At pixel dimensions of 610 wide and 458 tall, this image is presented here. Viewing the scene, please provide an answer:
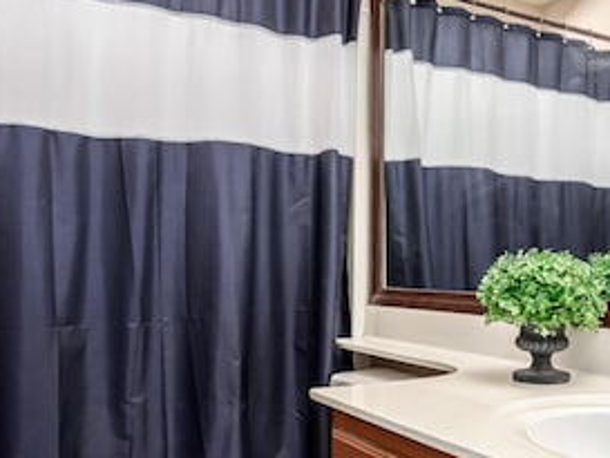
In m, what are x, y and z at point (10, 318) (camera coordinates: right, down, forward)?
(-0.69, 0.22, 1.73)

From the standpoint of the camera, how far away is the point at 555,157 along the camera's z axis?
1577mm

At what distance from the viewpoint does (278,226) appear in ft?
6.46

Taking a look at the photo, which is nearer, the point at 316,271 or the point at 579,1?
the point at 579,1

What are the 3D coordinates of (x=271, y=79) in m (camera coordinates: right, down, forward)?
(-0.08, -0.43, 1.99)

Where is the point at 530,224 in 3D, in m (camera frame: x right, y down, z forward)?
(0.59, -0.01, 1.61)

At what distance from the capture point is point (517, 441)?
32.8 inches

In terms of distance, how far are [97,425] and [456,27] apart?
1.47 m

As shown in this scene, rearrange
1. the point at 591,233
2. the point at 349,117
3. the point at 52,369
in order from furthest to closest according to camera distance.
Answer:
the point at 349,117 → the point at 52,369 → the point at 591,233

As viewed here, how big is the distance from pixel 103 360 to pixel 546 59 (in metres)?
1.38

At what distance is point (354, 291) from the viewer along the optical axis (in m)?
2.05

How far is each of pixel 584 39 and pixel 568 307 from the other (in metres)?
0.67

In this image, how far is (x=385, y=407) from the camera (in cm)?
105

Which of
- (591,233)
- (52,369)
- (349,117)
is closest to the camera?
(591,233)

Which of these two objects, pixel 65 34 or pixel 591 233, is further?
pixel 65 34

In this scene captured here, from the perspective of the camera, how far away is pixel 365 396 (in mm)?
1146

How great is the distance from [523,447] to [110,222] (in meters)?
1.32

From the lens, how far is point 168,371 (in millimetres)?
1848

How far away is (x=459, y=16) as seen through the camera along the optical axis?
1.87 metres

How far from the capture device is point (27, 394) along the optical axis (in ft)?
5.64

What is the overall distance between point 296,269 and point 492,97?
2.50ft

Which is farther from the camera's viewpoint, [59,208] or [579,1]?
[59,208]

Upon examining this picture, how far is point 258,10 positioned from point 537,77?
0.84 m
